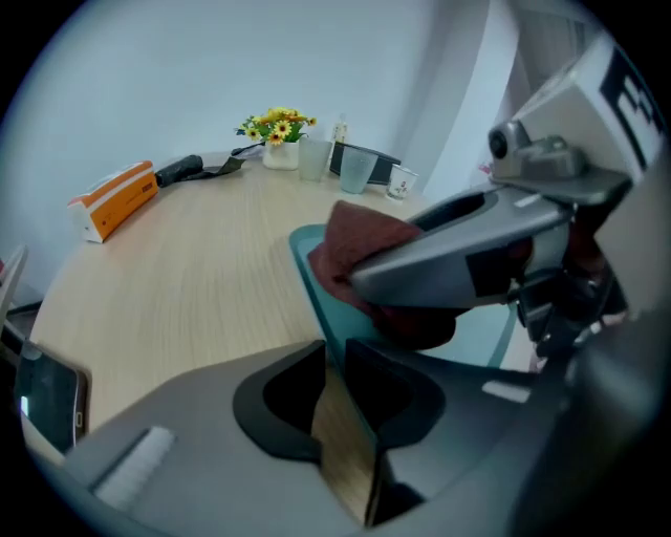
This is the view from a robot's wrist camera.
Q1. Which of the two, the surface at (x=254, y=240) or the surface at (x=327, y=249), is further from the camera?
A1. The surface at (x=254, y=240).

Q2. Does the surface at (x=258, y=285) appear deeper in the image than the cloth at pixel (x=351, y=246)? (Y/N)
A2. Y.

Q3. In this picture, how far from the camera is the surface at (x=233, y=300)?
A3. Approximately 0.117 m.

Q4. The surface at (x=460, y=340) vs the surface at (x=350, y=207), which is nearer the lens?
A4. The surface at (x=350, y=207).

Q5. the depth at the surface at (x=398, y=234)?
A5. Approximately 0.083 m.

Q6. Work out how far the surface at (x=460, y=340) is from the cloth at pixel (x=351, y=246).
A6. Approximately 0.161 m.

